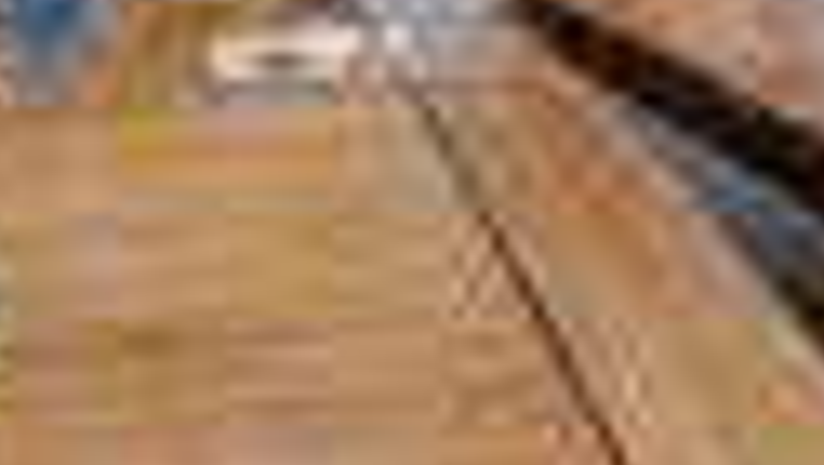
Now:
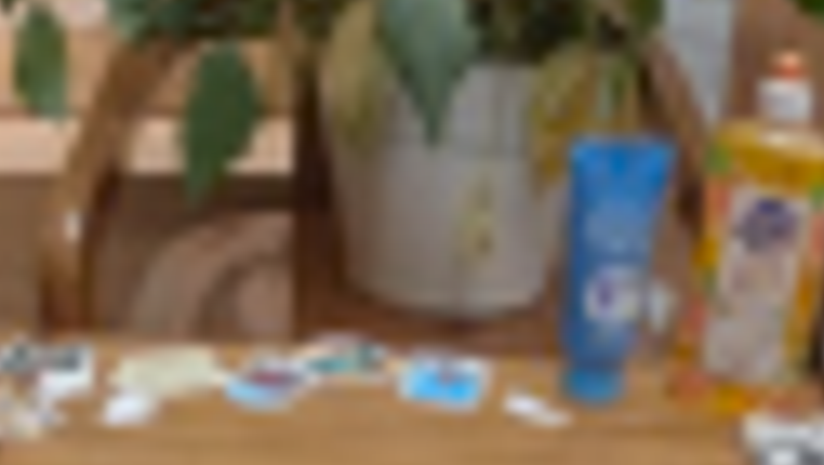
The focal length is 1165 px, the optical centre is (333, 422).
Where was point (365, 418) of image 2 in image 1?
out of view
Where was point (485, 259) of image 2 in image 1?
hidden
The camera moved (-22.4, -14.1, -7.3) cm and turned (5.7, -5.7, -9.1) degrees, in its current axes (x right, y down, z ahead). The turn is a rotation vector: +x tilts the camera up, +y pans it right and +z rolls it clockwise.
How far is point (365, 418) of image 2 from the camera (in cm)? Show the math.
Match in image 1: out of view, so can't triangulate
Depth by eye ~ 67.8 cm
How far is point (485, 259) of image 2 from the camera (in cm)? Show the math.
Match in image 1: hidden, so can't triangulate
Depth by eye ~ 111.5 cm
